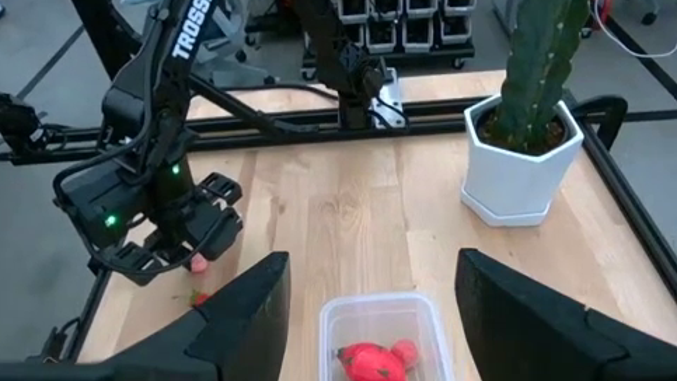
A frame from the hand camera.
Does the tupperware at (386, 356) appear deeper in the image than the spot at (522, 313)?

yes

Report the depth value at the spot at (321, 210).

roughly 68.5 centimeters

Less than 83 centimeters from the camera: is that where the spot at (422, 329) is?

yes

Can you tell how far the spot at (91, 121) is from the camera?

roughly 241.5 centimeters

Tell me the distance from the viewpoint to the spot at (597, 370).

roughly 5.8 centimeters

Say whether the spot at (341, 371) sits closer to the lens than the spot at (304, 111) does.

yes

